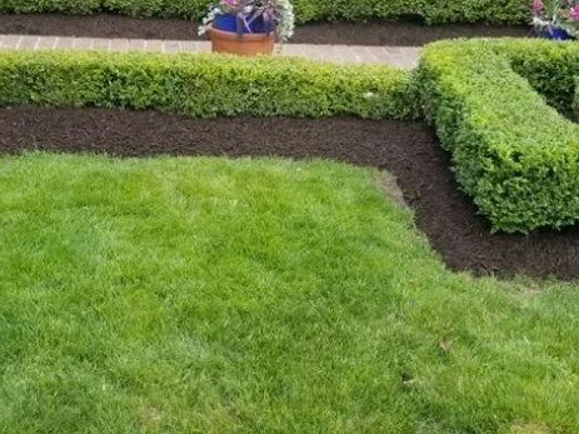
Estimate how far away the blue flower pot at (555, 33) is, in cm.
768.4
